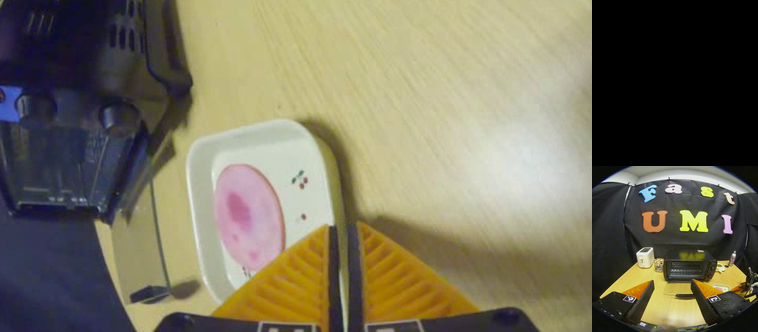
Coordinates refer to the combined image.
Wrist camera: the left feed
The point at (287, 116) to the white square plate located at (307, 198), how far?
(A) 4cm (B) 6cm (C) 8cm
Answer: B
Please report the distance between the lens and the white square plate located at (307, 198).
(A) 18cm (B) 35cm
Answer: A
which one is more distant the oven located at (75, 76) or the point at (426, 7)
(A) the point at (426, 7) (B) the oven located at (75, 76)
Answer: B
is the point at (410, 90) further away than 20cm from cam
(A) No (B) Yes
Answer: A
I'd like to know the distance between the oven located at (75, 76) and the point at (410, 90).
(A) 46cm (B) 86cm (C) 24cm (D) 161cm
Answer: C
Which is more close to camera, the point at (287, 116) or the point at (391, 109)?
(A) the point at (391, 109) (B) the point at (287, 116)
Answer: A
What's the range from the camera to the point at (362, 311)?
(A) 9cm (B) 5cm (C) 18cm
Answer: A
